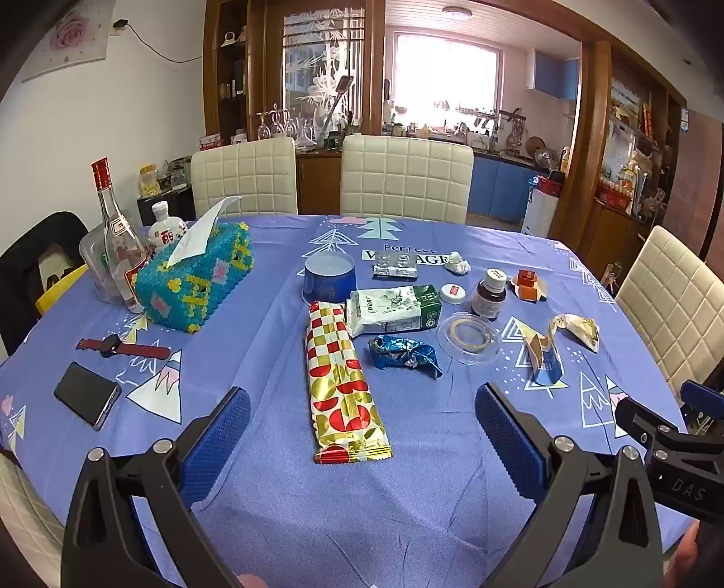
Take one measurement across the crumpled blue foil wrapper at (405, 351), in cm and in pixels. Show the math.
Actual size: about 3.4 cm
Opposite edges: (403, 368), (408, 338)
Apparent size = sqrt((408 - 403)^2 + (368 - 338)^2) = 30 px
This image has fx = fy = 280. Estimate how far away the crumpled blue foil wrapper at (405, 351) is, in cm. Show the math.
Depth = focal length * actual size / apparent size = 280 * 3.4 / 30 = 31.7 cm
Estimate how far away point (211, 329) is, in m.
0.35
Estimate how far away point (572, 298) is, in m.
0.43
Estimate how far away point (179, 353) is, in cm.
31.3
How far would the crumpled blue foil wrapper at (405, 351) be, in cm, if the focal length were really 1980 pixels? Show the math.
Depth = focal length * actual size / apparent size = 1980 * 3.4 / 30 = 224.4 cm
